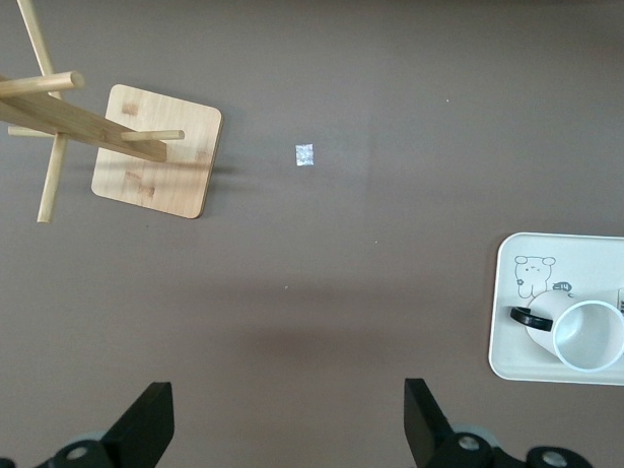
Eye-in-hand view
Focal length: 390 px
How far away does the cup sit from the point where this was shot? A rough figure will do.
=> It's about 54 cm away.
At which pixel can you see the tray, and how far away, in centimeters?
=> (x=510, y=348), 57 cm
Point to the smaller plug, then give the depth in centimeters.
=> There isn't a smaller plug in this view.
